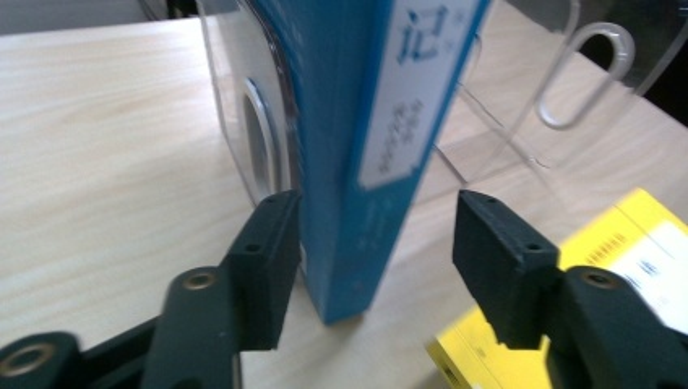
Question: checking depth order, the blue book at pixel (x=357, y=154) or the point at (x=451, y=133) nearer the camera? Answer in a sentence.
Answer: Of the blue book at pixel (x=357, y=154) and the point at (x=451, y=133), the camera is closer to the blue book at pixel (x=357, y=154).

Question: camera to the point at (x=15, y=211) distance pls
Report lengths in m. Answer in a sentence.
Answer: The point at (x=15, y=211) has a depth from the camera of 0.20 m.

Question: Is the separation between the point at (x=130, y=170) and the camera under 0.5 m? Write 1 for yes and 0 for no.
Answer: 1

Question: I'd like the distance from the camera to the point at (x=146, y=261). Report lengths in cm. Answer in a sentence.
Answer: In this image, the depth of the point at (x=146, y=261) is roughly 20 cm.

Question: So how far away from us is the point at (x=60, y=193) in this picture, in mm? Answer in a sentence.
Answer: From where the picture was taken, the point at (x=60, y=193) is about 210 mm away.

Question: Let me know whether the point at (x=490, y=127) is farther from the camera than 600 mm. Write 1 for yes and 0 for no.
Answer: 0

